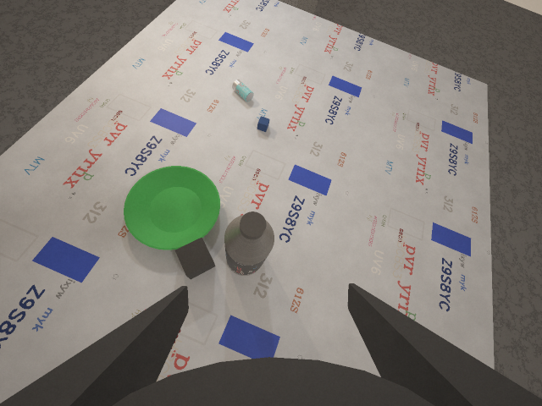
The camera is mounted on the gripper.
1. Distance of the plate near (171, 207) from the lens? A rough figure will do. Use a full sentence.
In this image, the depth of the plate near (171, 207) is roughly 45 cm.
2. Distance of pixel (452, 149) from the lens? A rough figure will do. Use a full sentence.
In this image, the depth of pixel (452, 149) is roughly 63 cm.
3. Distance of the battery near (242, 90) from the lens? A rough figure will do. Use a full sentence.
In this image, the depth of the battery near (242, 90) is roughly 57 cm.
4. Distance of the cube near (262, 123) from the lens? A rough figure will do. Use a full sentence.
In this image, the depth of the cube near (262, 123) is roughly 54 cm.
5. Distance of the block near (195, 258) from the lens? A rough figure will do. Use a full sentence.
In this image, the depth of the block near (195, 258) is roughly 38 cm.
